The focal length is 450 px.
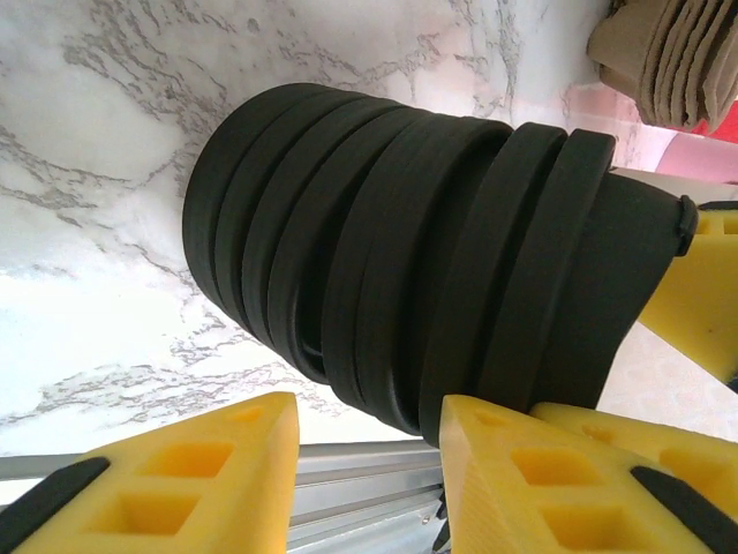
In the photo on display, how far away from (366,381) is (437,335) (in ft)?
0.074

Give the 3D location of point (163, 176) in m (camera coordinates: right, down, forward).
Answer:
(-0.058, -0.028, 0.127)

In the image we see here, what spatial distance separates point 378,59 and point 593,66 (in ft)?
0.706

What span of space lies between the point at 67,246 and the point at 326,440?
177 mm

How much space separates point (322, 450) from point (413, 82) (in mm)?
196

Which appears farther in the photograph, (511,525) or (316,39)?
(316,39)

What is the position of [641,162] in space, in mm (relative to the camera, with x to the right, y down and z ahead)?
(313, -129, 511)

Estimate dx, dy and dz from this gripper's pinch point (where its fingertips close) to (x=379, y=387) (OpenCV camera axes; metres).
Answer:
(0.002, -0.005, 0.005)

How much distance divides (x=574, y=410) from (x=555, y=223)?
0.036 meters

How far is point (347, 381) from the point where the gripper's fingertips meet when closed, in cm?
1.5

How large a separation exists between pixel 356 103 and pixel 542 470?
0.100 metres

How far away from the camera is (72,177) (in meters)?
0.110

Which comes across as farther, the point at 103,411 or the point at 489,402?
the point at 103,411

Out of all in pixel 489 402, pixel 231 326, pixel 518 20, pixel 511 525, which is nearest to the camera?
pixel 511 525

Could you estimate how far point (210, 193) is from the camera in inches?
4.90

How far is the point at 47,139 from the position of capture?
104 millimetres

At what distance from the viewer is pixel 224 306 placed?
14.2cm

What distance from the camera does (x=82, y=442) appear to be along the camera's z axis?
142 mm

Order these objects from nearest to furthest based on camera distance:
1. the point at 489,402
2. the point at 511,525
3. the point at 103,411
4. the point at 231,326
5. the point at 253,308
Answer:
the point at 511,525, the point at 489,402, the point at 253,308, the point at 103,411, the point at 231,326

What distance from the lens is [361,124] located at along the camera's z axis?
0.117 meters

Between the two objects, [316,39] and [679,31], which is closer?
[316,39]

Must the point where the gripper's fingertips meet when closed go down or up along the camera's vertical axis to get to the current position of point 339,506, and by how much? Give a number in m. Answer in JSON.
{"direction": "down", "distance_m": 0.125}

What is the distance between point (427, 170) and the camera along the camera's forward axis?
98 mm

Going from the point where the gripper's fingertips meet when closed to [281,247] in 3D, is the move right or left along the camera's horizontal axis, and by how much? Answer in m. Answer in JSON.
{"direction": "left", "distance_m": 0.021}

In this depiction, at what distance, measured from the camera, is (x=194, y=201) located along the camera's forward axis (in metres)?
0.130

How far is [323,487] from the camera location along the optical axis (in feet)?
0.892

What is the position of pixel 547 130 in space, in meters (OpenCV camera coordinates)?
(0.040, -0.032, 0.100)
